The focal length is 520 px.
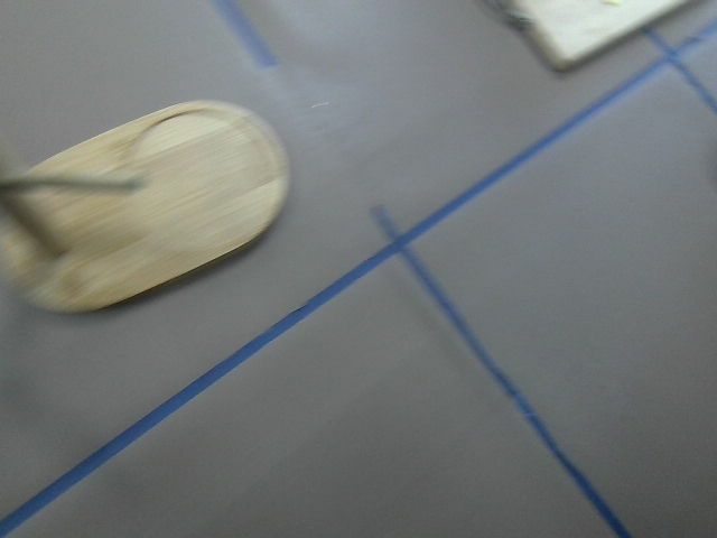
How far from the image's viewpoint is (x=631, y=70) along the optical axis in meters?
0.53

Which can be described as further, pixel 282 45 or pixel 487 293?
pixel 282 45

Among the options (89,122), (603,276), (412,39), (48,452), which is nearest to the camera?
(48,452)

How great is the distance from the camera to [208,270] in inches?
16.07

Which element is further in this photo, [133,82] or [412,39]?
[412,39]

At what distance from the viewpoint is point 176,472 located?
37.0cm

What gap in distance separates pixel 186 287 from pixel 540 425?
0.30 meters

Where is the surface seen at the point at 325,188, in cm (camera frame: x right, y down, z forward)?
(-2.8, -7.0, 43.9)

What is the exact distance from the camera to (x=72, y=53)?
439mm

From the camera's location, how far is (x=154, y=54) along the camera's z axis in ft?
1.47

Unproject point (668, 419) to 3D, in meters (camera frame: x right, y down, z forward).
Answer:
(0.260, 0.124, 0.437)

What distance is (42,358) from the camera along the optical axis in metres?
0.37

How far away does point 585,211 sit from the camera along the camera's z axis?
48.0 cm

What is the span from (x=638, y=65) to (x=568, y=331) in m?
0.30

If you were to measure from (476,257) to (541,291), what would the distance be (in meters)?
0.06

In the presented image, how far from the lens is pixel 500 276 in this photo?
17.39 inches

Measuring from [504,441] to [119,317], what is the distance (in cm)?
31.1

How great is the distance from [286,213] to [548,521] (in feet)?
1.04

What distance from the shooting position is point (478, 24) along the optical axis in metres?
0.51

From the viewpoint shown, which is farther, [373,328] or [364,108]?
[364,108]

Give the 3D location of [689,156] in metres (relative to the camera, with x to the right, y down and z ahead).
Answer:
(0.330, -0.116, 0.519)

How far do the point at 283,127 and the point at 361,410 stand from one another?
0.799ft

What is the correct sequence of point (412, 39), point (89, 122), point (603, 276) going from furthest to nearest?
point (412, 39) > point (603, 276) > point (89, 122)
